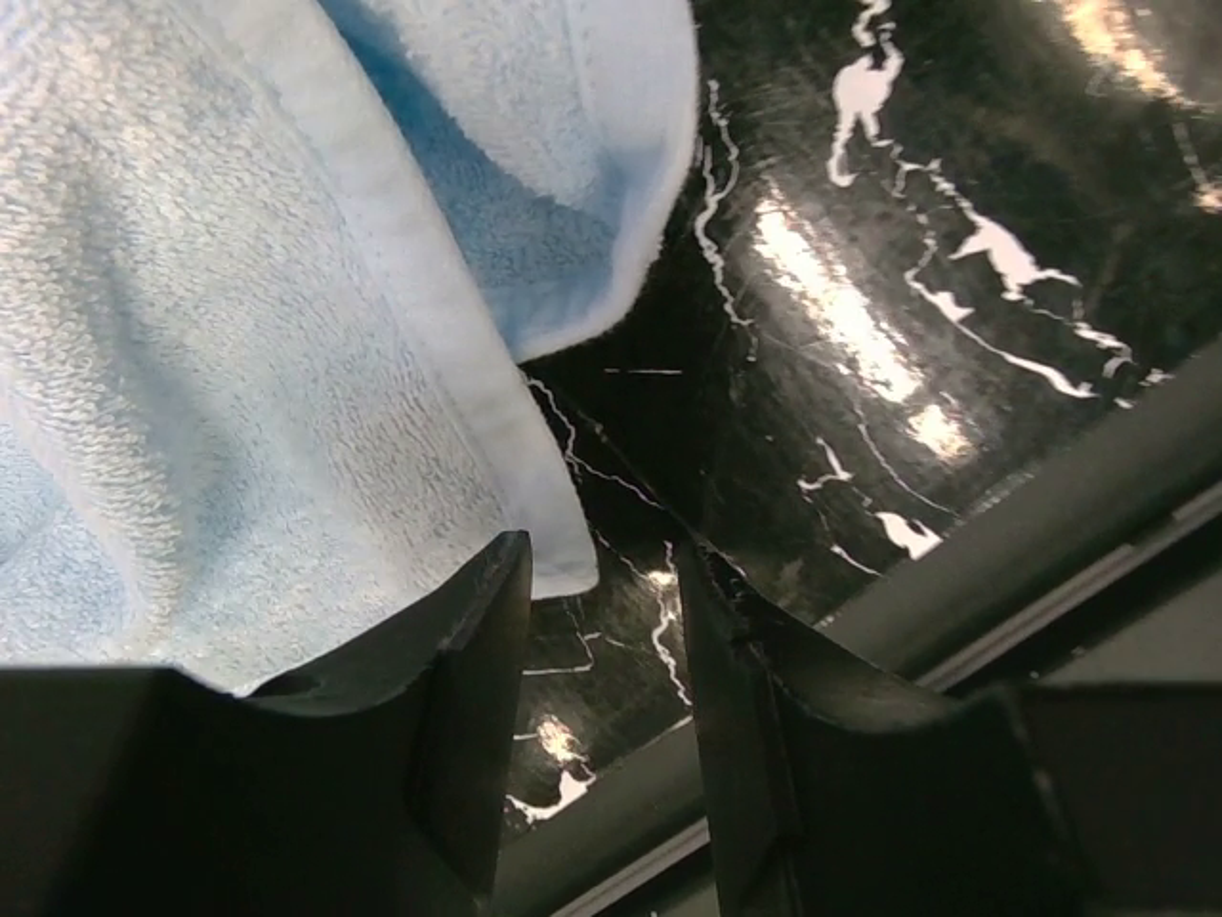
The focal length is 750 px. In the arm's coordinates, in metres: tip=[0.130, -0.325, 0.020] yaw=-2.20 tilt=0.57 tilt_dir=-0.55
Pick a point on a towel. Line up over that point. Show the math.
Towel: pixel (298, 220)
Going straight down, the gripper lands at: (607, 540)
Error right in the picture ~ -0.048 m
Error up in the picture ~ 0.064 m
Picture right, in the arm's axes = (cos(yaw), sin(yaw)) = (cos(-2.20), sin(-2.20)) = (-0.589, -0.808)
Picture up, in the arm's axes = (-sin(yaw), cos(yaw)) = (0.808, -0.589)
Move = error right * picture right + error up * picture up = -0.048 * (-0.589, -0.808) + 0.064 * (0.808, -0.589) = (0.080, 0.001) m
New position = tip + move = (0.130, -0.325) + (0.080, 0.001) = (0.210, -0.324) m
Length of the move = sqrt(0.080**2 + 0.001**2) = 0.080 m
Lined up already (within 0.02 m)? 0.080 >= 0.02, so no
